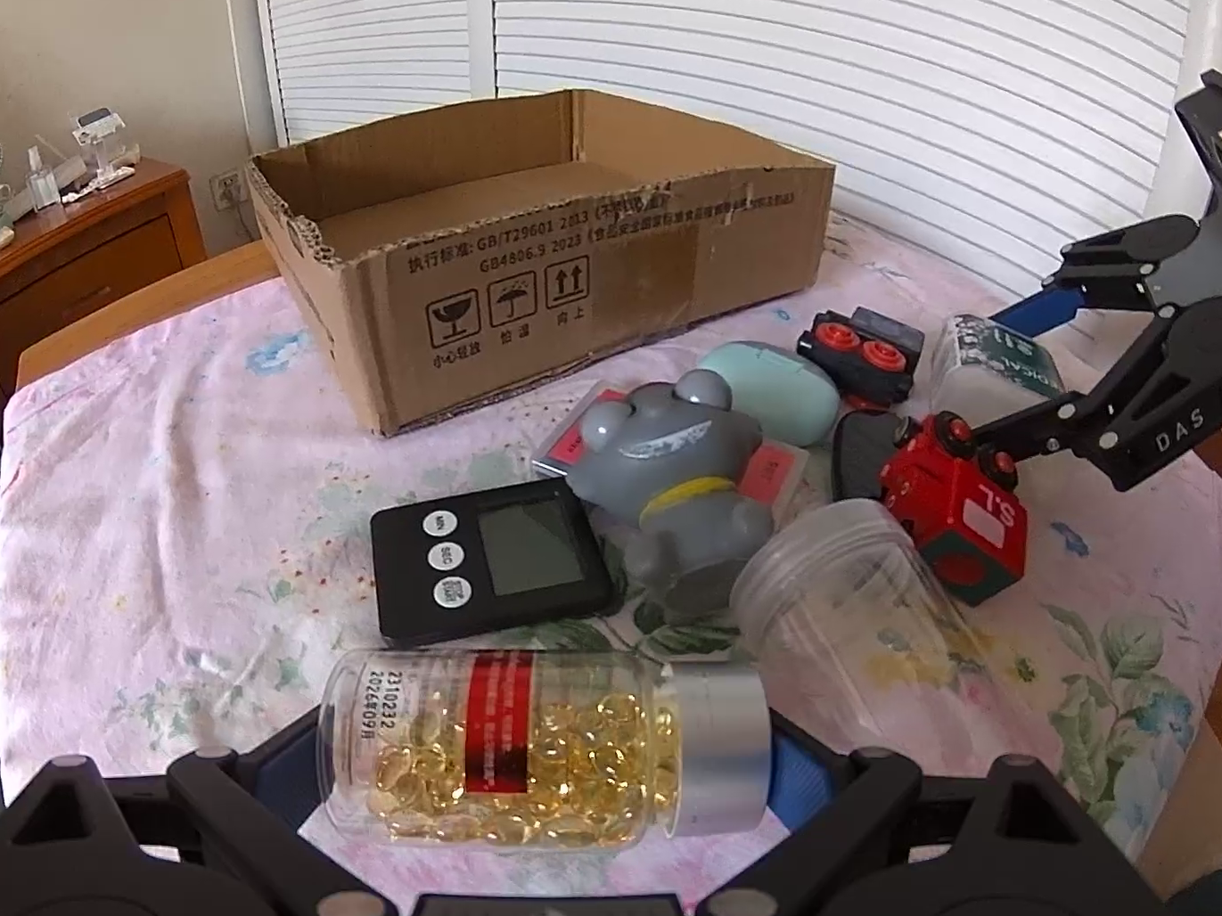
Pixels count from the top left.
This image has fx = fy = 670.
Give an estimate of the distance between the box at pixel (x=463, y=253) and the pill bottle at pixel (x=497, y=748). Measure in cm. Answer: About 16.4 cm.
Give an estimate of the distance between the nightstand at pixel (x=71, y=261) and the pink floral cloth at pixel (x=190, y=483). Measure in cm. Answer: About 90.4 cm.
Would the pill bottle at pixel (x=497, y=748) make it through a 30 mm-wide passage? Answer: No
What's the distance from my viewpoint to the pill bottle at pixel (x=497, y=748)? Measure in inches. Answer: The pill bottle at pixel (x=497, y=748) sits about 4.8 in away.
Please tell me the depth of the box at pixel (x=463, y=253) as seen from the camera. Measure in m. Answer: It's about 0.208 m away.
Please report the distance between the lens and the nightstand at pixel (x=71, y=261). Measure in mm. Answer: Roughly 762 mm from the viewpoint.
